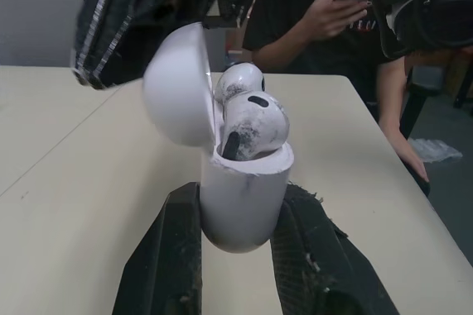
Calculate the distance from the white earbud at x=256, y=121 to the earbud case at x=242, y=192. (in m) 0.016 m
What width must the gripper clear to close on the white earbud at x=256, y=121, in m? 0.014 m
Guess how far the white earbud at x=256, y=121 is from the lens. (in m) 0.071 m
